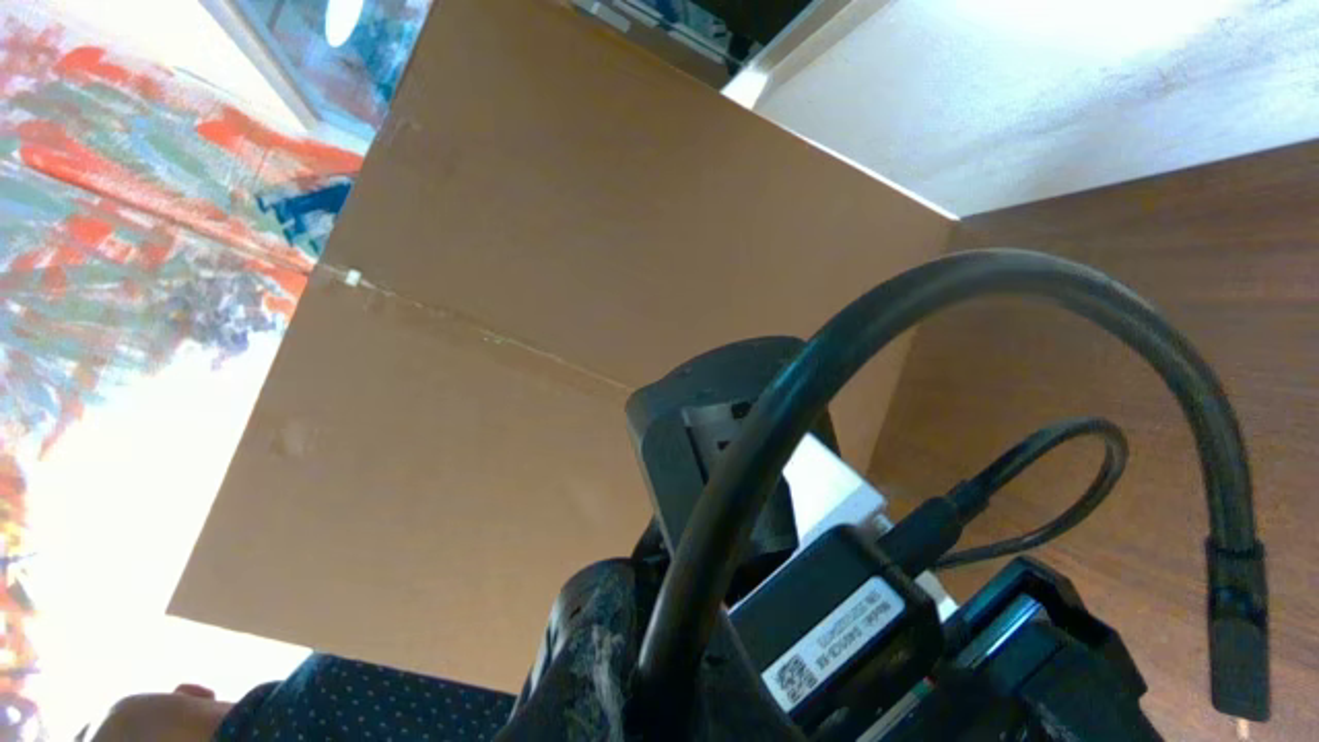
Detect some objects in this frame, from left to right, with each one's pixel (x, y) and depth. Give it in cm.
- colorful abstract painting: [145, 217]; 227.1 cm
- brown cardboard sheet: [547, 217]; 81.7 cm

